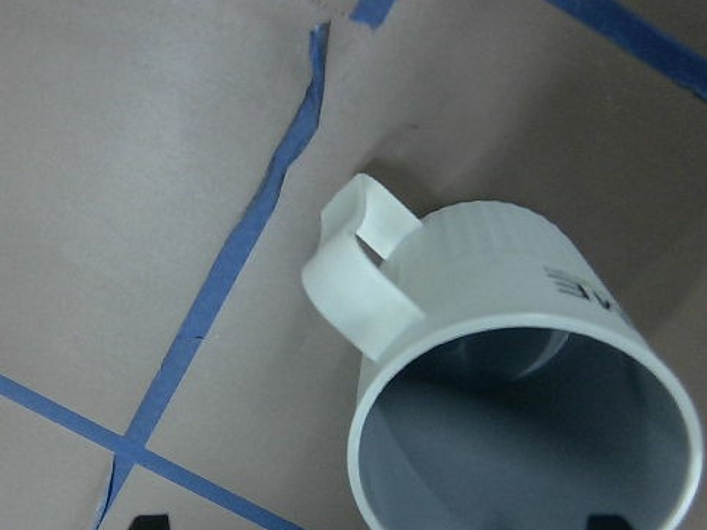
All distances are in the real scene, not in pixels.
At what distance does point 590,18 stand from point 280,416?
0.183 metres

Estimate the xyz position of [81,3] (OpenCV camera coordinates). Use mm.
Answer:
(-89, -86, 221)

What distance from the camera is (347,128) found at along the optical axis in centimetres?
23.2

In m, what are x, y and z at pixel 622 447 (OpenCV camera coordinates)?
(0.075, 0.051, 0.193)

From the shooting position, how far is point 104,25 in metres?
0.223

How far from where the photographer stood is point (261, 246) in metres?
0.249

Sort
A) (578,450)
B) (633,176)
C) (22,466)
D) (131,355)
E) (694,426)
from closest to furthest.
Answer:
(694,426), (578,450), (633,176), (131,355), (22,466)

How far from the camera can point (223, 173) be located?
240 mm

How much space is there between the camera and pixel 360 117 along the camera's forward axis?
0.755 ft

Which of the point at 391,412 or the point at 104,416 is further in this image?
the point at 104,416

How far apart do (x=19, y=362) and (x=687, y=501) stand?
24.5cm

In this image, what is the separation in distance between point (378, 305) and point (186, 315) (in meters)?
0.122

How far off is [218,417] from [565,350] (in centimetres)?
14.0

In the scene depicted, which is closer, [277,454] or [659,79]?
[659,79]

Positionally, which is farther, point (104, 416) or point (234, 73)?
point (104, 416)

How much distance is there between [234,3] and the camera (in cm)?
21.9

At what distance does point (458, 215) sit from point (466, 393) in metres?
0.074

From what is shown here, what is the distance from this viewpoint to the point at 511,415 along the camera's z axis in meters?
0.248

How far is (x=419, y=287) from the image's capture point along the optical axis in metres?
0.181

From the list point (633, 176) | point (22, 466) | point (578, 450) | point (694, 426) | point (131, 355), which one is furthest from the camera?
point (22, 466)

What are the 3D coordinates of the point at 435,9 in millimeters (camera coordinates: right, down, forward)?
(25, -80, 216)

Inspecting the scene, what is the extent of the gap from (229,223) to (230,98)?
44mm

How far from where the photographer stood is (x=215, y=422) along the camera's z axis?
0.280m
